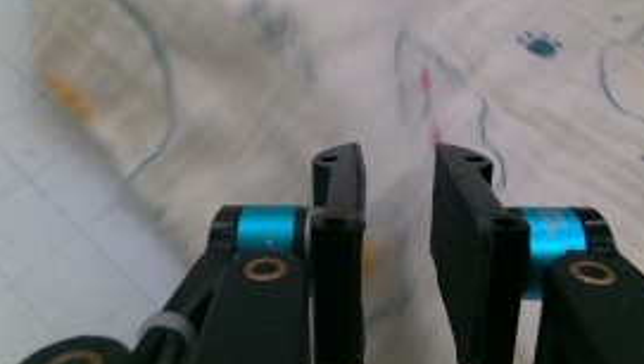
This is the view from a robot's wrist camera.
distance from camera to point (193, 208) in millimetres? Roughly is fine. 130 millimetres
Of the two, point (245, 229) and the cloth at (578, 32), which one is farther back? the cloth at (578, 32)
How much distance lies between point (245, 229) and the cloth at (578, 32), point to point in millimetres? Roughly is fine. 186 millimetres
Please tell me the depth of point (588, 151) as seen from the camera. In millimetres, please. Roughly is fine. 173 millimetres
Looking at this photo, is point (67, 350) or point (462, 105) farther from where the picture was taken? point (462, 105)
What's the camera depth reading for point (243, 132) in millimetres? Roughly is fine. 131 millimetres
